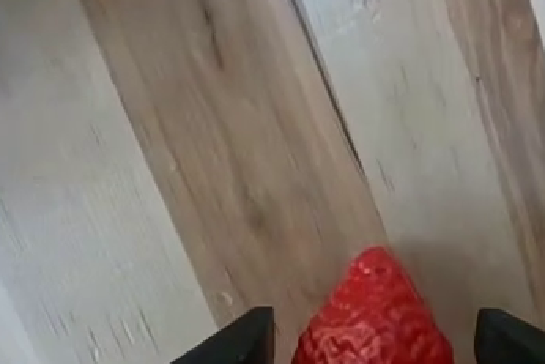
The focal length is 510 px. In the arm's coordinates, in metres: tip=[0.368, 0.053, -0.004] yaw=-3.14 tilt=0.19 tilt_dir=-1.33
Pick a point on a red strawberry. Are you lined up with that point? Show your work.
Red strawberry: pixel (374, 341)
Spot straight below the gripper: (386, 334)
Offset right in the picture ≈ -0.003 m
Offset up in the picture ≈ 0.005 m
Picture right, in the arm's axes = (cos(yaw), sin(yaw)) = (cos(-3.14), sin(-3.14)) = (-1.000, -0.002)
Picture up, in the arm's axes = (-sin(yaw), cos(yaw)) = (0.002, -1.000)
Move = offset right × picture right + offset up × picture up = -0.003 × (-1.000, -0.002) + 0.005 × (0.002, -1.000) = (0.003, -0.005) m
Goal = tip + move = (0.368, 0.053) + (0.003, -0.005) = (0.371, 0.048) m
Distance to move = √(0.003² + (-0.005)²) = 0.006 m
Lined up (within 0.02 m)? 0.006 < 0.02, so yes
